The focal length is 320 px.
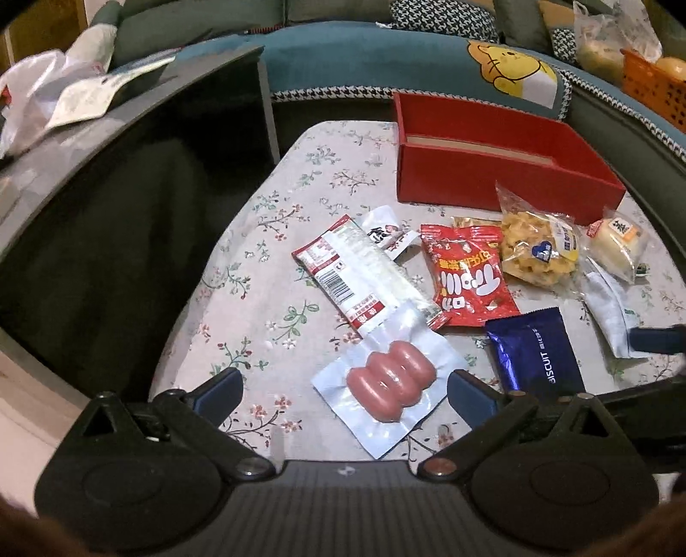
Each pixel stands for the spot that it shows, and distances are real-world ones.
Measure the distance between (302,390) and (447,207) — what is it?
0.786ft

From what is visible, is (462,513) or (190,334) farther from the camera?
(190,334)

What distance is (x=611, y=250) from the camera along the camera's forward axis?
0.760 feet

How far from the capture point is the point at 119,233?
24.6 centimetres

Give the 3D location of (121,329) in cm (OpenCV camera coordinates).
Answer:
(-22.1, 3.2, 25.8)

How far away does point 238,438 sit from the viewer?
0.609 feet

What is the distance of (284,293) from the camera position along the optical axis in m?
0.26

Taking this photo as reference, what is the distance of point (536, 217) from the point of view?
249 mm

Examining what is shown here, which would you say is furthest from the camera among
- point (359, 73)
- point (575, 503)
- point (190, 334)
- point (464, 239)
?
point (359, 73)

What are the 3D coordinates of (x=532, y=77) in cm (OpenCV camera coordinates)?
(40.8, -47.9, 48.1)

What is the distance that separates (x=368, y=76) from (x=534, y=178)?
1.410 ft

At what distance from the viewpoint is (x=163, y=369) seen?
0.979 feet

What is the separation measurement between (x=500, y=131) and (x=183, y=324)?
508mm

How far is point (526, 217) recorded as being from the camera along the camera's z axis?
0.26 metres

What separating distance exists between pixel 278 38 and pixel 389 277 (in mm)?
630

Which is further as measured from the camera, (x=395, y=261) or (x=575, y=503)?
(x=395, y=261)

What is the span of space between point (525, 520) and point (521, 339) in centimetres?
19.4

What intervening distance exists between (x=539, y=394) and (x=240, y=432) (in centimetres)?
20.5

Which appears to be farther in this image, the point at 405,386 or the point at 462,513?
the point at 405,386

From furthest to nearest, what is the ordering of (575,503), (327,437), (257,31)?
(257,31), (327,437), (575,503)

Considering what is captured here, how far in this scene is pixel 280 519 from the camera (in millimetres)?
44

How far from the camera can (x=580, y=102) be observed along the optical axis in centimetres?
48.5

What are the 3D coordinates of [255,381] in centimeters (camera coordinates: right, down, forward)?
(-6.3, 5.9, 21.2)
